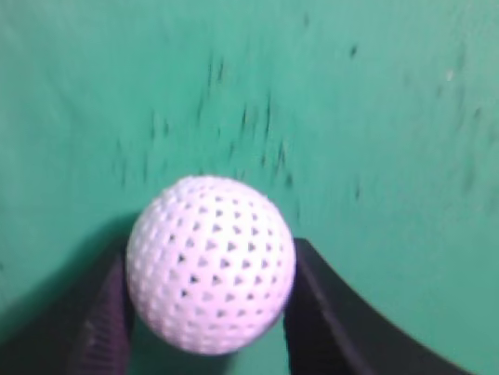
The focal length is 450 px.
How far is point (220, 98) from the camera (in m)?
0.142
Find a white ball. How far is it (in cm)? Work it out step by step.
Pixel: (211, 255)
Edges: (149, 327), (272, 204)
Size in the image = √((272 - 149)² + (327 - 204)²) = 174 px
Actual size ≈ 4.0 cm
Depth = focal length · actual size / size in the image = 450 · 4.0 / 174 = 10.3 cm
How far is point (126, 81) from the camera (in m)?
0.142
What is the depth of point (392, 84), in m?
0.142
